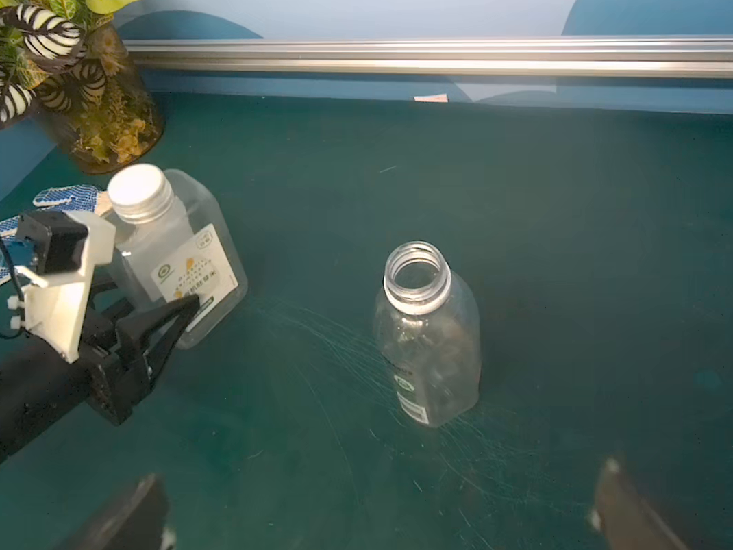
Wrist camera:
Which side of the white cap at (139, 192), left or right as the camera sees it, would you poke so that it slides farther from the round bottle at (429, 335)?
right
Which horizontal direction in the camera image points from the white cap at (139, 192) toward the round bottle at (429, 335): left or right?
right
